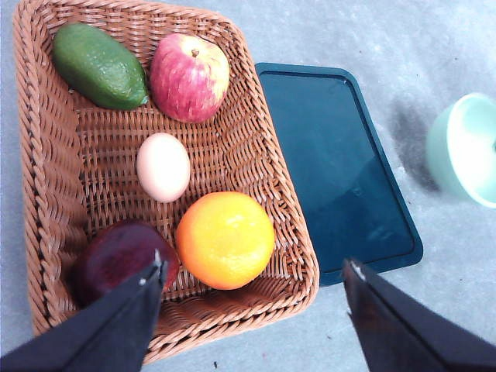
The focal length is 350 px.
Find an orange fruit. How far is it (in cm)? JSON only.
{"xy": [225, 234], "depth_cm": 25.8}
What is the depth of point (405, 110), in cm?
51.9
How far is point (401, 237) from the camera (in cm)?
41.4
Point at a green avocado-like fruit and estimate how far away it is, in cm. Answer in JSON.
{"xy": [97, 66], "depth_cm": 28.5}
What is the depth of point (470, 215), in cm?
48.0
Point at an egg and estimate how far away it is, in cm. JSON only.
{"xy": [163, 162], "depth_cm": 28.5}
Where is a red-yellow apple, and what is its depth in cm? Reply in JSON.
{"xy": [190, 67], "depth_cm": 29.4}
